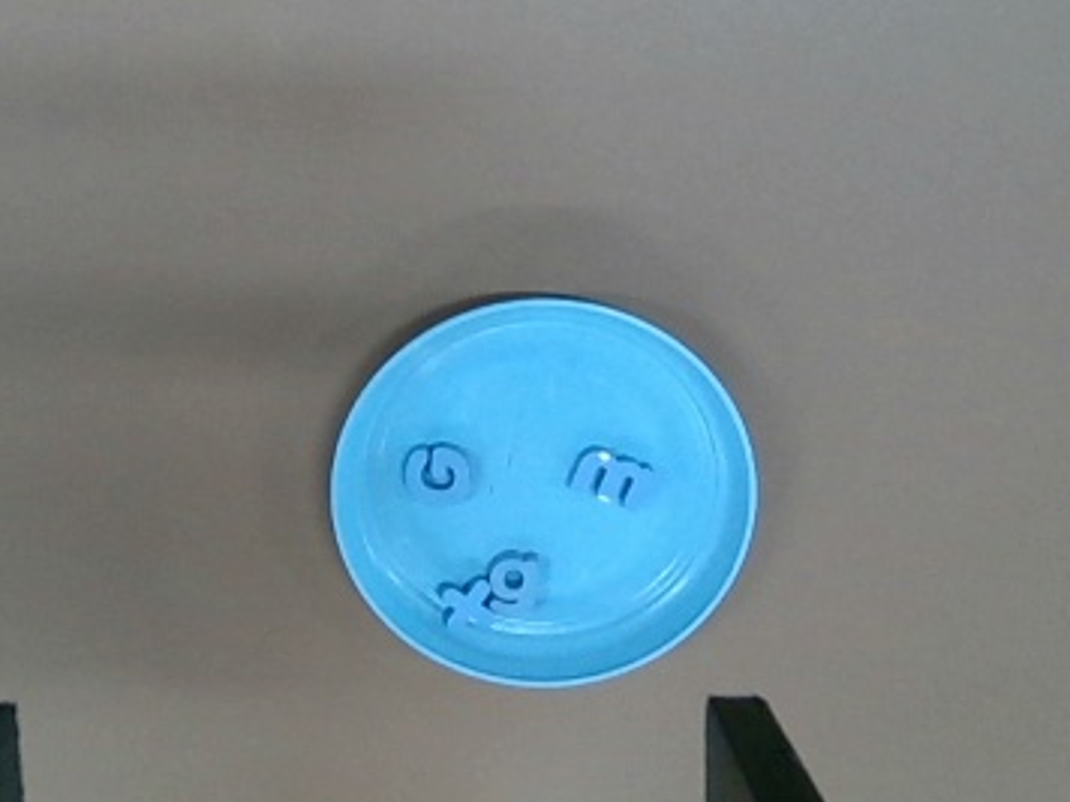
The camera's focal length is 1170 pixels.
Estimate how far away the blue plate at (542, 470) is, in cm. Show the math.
True span ≈ 19.7 cm
Opposite edges: (332, 492), (755, 492)
Span in pixels = 755 - 332 = 423 px
Distance = focal length × true span / span in pixels = 1170 × 19.7 / 423 = 54.5 cm
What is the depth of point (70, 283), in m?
0.549
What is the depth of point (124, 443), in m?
0.570
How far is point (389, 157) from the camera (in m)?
0.526
